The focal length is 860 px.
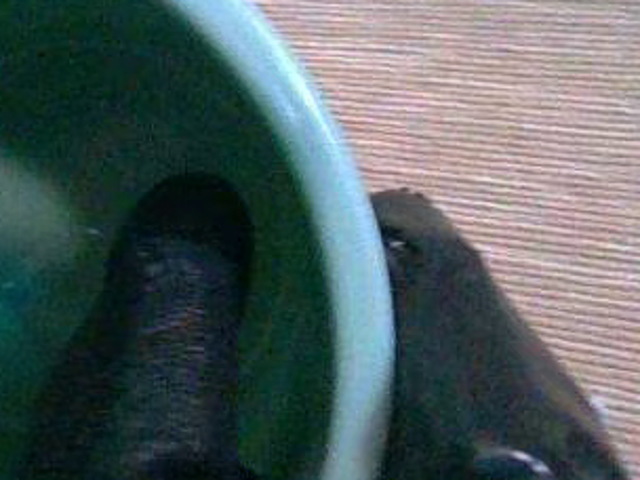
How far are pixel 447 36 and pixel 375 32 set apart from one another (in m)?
0.014

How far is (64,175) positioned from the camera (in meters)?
0.133

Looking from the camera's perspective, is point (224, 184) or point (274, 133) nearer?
point (274, 133)

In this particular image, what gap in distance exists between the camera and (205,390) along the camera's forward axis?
64 millimetres

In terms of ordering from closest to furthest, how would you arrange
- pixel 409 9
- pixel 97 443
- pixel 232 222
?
pixel 97 443 → pixel 232 222 → pixel 409 9

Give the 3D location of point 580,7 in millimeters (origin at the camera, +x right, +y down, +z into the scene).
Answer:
(49, -45, 167)

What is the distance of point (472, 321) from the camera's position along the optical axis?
2.81 inches

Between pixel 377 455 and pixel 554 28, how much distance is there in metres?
0.118

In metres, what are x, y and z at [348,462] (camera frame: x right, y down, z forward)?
(0.002, 0.018, 0.073)

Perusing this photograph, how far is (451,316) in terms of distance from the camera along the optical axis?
2.83 inches

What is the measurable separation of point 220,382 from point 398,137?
0.364 ft

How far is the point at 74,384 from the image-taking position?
66 mm

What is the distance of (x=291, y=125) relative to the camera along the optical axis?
6.9cm

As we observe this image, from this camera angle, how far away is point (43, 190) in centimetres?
13.4

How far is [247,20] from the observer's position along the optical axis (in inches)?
2.69

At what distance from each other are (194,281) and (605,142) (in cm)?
11.0

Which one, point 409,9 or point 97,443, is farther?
point 409,9

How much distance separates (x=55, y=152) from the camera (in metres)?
0.132

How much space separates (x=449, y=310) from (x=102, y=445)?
1.16 inches

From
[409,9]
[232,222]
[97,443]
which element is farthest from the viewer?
[409,9]

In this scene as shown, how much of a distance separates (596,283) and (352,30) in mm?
68

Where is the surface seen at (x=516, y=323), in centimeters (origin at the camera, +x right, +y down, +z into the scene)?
(1.6, 0.7, 7.3)
